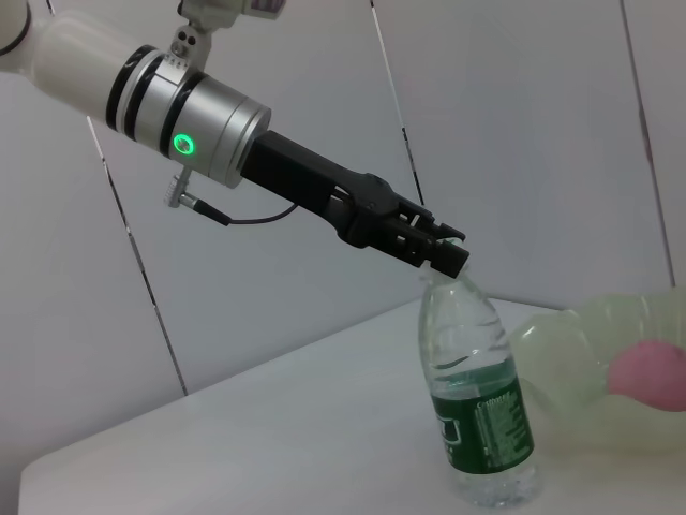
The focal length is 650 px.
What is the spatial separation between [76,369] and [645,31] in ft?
2.314

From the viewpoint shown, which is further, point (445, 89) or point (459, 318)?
point (445, 89)

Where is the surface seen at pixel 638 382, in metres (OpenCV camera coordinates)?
(0.209, 0.089, 0.475)

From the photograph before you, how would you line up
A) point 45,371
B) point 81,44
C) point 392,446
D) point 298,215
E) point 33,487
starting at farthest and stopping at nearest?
point 298,215 → point 45,371 → point 33,487 → point 392,446 → point 81,44

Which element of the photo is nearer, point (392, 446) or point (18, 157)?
point (392, 446)

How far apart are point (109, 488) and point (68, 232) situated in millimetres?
306

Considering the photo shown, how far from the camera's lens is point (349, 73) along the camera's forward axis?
2.894 feet

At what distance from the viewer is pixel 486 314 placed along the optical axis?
1.354 ft

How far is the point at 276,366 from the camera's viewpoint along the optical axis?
33.36 inches

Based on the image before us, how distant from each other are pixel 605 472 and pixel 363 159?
56.6 centimetres

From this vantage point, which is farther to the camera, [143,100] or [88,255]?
[88,255]

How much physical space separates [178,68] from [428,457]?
0.344 metres

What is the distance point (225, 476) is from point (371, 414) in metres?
0.145

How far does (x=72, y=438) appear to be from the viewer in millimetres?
794

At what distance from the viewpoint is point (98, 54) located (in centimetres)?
37.9

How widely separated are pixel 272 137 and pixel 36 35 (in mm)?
145

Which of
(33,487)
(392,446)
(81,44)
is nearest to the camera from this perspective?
(81,44)

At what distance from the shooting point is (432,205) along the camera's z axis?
3.050 feet

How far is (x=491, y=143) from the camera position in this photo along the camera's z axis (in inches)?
30.40

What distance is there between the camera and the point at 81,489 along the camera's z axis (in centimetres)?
64.0

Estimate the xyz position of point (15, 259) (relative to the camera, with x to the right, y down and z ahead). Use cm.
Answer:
(-38.3, 0.0, 75.2)

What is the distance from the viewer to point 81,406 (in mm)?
797

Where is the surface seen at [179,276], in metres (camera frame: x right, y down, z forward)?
(-0.216, 0.022, 0.826)
